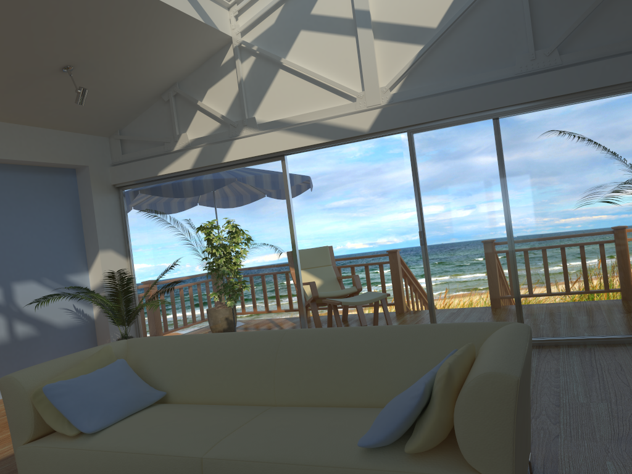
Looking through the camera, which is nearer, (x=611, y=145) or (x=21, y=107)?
(x=611, y=145)

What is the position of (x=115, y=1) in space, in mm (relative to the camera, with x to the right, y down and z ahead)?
(-1594, -1874, 4357)

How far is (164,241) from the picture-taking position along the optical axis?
6170 mm

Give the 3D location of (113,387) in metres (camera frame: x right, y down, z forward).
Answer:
(-1.03, 0.76, 2.78)

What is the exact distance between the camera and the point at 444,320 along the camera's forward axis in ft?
16.0

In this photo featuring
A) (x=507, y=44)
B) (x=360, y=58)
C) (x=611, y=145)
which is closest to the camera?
(x=611, y=145)

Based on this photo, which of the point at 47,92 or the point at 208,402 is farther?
the point at 47,92

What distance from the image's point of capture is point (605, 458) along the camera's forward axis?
2.43m

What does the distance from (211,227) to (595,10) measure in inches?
140

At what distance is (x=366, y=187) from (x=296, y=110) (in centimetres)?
645

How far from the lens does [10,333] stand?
5177 millimetres

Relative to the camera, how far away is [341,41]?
16.9 feet

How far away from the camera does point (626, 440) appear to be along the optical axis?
2584mm

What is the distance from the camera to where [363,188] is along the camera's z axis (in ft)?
38.5

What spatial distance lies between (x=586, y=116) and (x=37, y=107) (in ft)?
15.9

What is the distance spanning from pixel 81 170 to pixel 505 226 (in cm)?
448

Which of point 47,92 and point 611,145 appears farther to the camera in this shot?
point 47,92

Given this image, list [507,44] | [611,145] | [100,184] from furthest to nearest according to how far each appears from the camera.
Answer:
[100,184] > [507,44] > [611,145]

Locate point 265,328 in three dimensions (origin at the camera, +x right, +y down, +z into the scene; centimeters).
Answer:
(-53, 95, 569)

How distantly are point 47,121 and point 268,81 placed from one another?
2242 millimetres

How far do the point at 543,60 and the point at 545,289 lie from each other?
1.86m

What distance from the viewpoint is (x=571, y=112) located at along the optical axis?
172 inches

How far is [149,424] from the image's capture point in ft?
8.34
